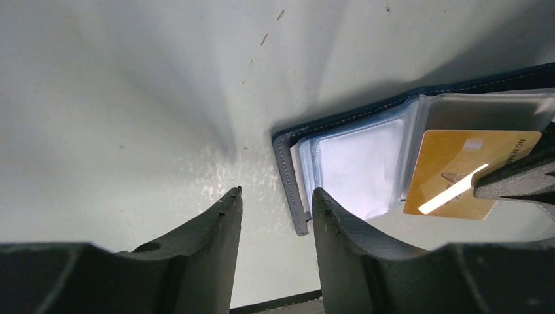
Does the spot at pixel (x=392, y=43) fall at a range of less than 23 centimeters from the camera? Yes
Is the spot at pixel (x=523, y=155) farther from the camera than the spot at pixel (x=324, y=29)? Yes
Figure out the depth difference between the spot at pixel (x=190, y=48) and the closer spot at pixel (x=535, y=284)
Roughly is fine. 8 centimeters
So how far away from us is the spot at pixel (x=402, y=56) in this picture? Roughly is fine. 14 centimeters
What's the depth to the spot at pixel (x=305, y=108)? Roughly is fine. 14 centimeters
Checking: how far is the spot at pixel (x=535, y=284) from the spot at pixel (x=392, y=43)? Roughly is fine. 12 centimeters
